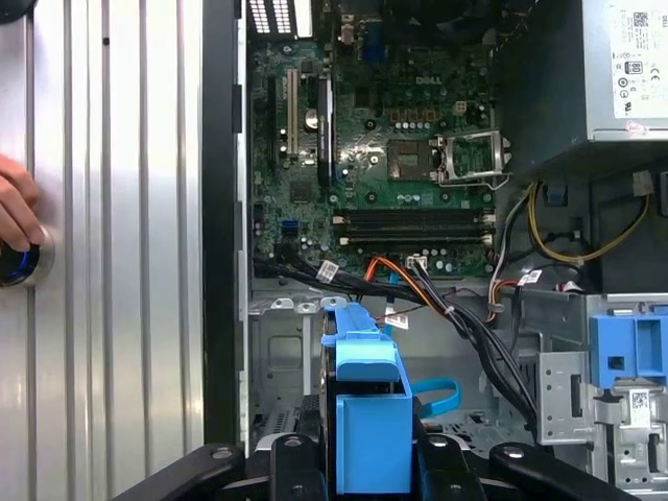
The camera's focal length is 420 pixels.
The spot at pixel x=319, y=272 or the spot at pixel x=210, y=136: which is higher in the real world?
the spot at pixel x=210, y=136
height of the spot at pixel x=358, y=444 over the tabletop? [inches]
roughly 12.6 inches
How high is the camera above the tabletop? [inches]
roughly 17.0 inches
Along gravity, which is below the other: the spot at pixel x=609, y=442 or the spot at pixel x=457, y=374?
the spot at pixel x=457, y=374
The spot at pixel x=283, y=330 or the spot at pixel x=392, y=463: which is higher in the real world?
the spot at pixel x=392, y=463
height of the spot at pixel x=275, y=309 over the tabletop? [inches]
roughly 6.3 inches
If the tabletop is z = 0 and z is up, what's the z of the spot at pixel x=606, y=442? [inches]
roughly 6.2 inches
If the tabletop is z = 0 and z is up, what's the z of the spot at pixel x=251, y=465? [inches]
roughly 12.6 inches
